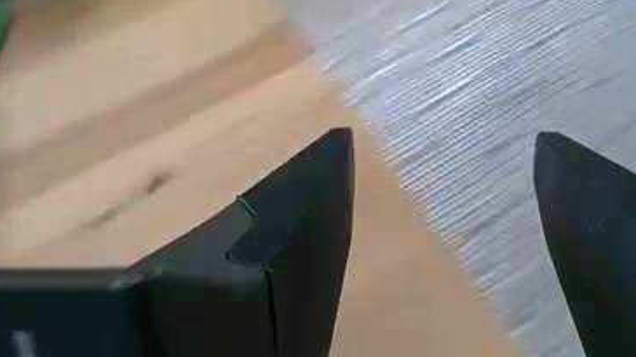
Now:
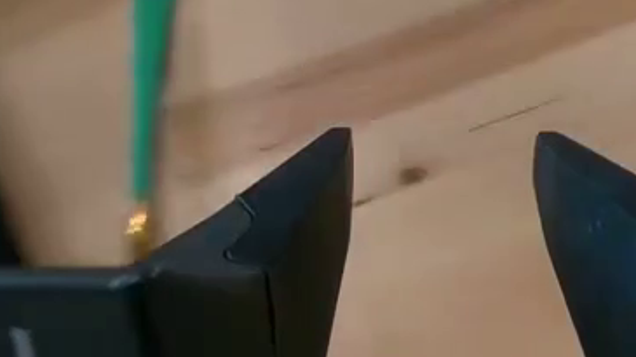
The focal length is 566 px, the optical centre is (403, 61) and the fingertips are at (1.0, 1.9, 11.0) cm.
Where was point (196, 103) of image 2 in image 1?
out of view
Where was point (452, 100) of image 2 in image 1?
[181, 131]
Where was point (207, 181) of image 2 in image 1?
out of view
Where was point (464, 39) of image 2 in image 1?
[186, 92]
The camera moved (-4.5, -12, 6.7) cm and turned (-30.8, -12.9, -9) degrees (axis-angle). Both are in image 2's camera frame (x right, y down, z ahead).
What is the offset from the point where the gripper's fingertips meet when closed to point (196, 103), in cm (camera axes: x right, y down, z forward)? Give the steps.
In image 1: out of view, so can't triangulate
Estimated depth ≈ 16.6 cm
Right of the camera = (x − centre x) × depth / focal length = (196 − 403) × 16.6 / 566 = -6.1 cm
Down from the camera = (y − centre y) × depth / focal length = (103 − 61) × 16.6 / 566 = 1.2 cm
Offset = (right, down, depth) − fingertips = (-6.1, 1.2, 16.6) − (1.0, 1.9, 11.0) = (-7.1, -0.7, 5.6) cm
If I closed now, would that point be between the fingertips? no
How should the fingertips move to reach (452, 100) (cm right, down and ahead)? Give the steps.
In image 1: (181, 131)
Lens distortion: small
Without the rotation = (181, 131) rotated by (30.8, 12.9, 9) degrees = (323, -211)
Parallax in y = -211 − 100 = -311 px
Pixels from centre = -211 − 61 = -272 px
Depth = (focal length × move down − pixels from centre × move ahead) / parallax = (566 × (-12) − (-272) × 6.7) / (-311) = (-6792 − (-1822.4)) / (-311) = -4969.6 / (-311) = 16.0 cm
Right of the camera = (x − centre x) × depth / focal length = (452 − 403) × 16.0 / 566 = 1.4 cm
Down from the camera = (y − centre y) × depth / focal length = (100 − 61) × 16.0 / 566 = 1.1 cm
Offset = (right, down, depth) − fingertips = (1.4, 1.1, 16.0) − (1.0, 1.9, 11.0) = (0.4, -0.8, 5.0) cm
If I closed now, would that point be between the fingertips? no
